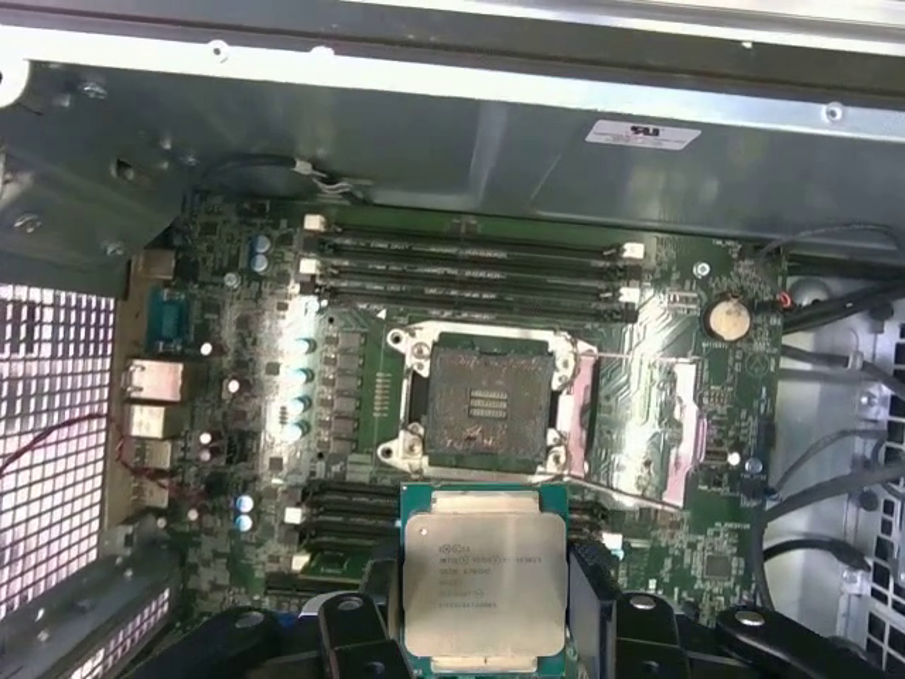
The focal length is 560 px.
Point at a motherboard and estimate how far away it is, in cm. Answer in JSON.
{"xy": [362, 350], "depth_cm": 27.3}
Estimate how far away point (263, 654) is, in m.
0.098
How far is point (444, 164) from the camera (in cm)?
21.2
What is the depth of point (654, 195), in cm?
22.4
